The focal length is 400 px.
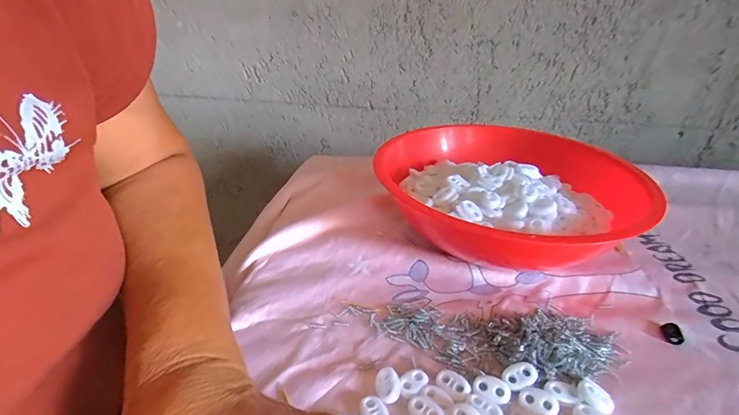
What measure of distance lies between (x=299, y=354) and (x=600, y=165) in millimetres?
341

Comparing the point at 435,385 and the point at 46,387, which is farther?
the point at 435,385

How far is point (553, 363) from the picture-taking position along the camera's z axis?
269 millimetres

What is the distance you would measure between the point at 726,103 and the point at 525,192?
0.661 meters

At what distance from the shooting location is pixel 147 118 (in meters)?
0.279

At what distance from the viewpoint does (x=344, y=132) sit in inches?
29.82

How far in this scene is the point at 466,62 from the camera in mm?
684

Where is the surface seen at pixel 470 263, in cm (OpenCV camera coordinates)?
(9.0, 4.9, 35.4)

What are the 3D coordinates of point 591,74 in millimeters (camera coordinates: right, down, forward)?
(373, -225, 672)

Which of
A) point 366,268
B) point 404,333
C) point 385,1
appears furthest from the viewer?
point 385,1

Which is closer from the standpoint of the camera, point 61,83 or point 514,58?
point 61,83

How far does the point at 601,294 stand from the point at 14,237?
0.392 m

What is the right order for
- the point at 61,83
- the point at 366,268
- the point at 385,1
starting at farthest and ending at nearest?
the point at 385,1 > the point at 366,268 > the point at 61,83

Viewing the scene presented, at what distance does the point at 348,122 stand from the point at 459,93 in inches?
8.23

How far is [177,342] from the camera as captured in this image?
0.191 meters

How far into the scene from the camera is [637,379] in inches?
10.68

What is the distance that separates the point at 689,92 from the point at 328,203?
0.696 metres

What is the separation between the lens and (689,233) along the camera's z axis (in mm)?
423

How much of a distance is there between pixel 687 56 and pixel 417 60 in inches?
17.66

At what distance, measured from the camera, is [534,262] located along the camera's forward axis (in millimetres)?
323

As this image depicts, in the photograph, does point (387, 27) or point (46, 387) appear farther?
point (387, 27)

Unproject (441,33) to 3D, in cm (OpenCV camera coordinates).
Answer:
(11.9, -28.7, 65.9)

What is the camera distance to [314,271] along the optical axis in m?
0.356
